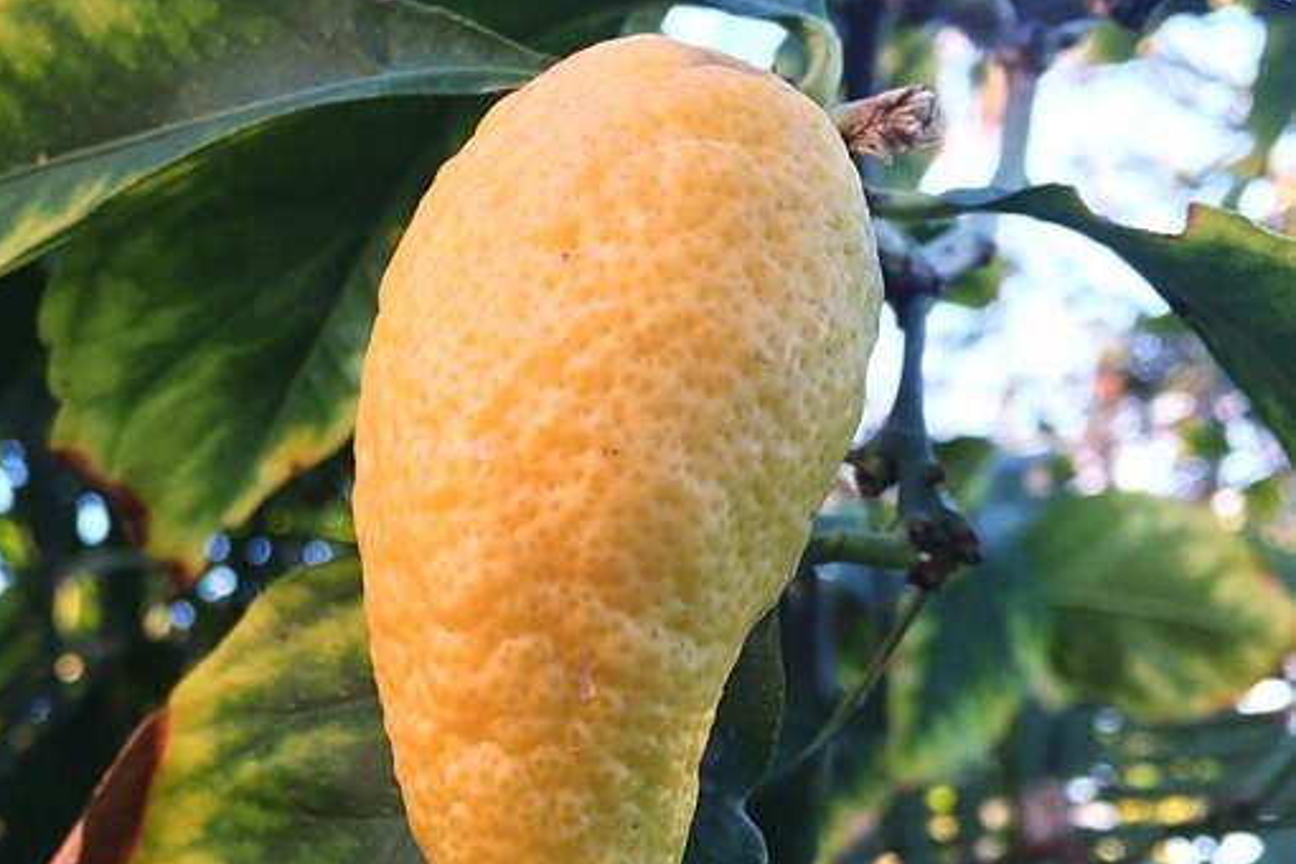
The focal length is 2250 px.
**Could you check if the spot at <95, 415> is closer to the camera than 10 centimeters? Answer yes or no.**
No

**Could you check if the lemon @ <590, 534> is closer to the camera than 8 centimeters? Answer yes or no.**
No

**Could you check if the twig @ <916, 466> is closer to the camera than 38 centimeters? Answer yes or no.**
Yes

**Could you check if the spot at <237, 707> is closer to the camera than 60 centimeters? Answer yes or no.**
Yes

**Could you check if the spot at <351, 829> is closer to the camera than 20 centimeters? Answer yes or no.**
No

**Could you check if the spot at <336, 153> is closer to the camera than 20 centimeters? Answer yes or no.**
No

